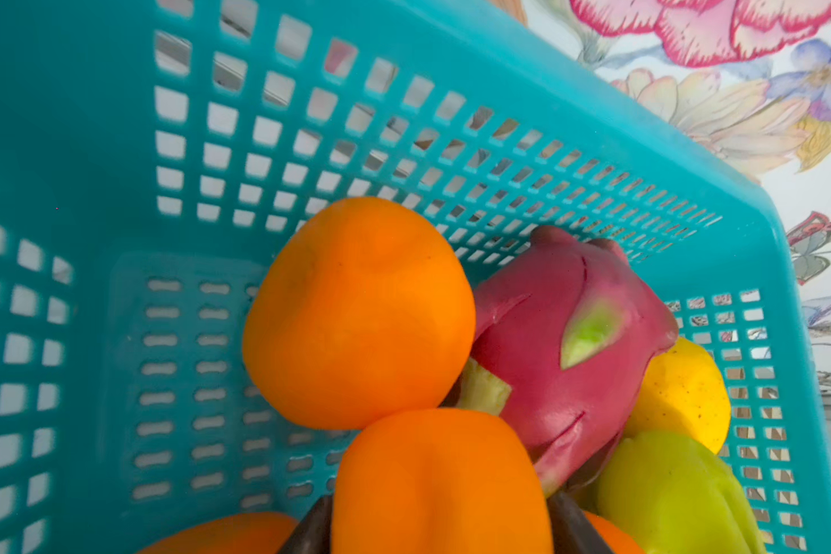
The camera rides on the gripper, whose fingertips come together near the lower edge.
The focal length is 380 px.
Query: How far back from the lens is the magenta dragon fruit at (573, 324) (cm)? Use a full sentence.
Result: In this image, the depth of the magenta dragon fruit at (573, 324) is roughly 13.6 cm.
Query: Estimate the distance from the fingertips to the green fruit at (672, 497). In cm, please. Use a full sentence.
Result: The green fruit at (672, 497) is located 10.4 cm from the end effector's fingertips.
Query: Distance the end effector must still advance to draw even with the yellow round fruit at (683, 402) (cm)? Use a full sentence.
Result: Counting only the direction the gripper points, the yellow round fruit at (683, 402) is ahead of the jaw tips by 8.3 cm.
Query: how much do we translate the arm in the plane perpendicular to the gripper's axis to target the magenta dragon fruit at (573, 324)
In cm, please. Use a full sentence.
Result: To point right at the magenta dragon fruit at (573, 324), I need to shift 4.7 cm to the right and 2.0 cm up.
Query: On which side, left or right, of the fingers is the yellow round fruit at (683, 402)? Use a full sentence.
Result: To center on the yellow round fruit at (683, 402), the arm must translate right.
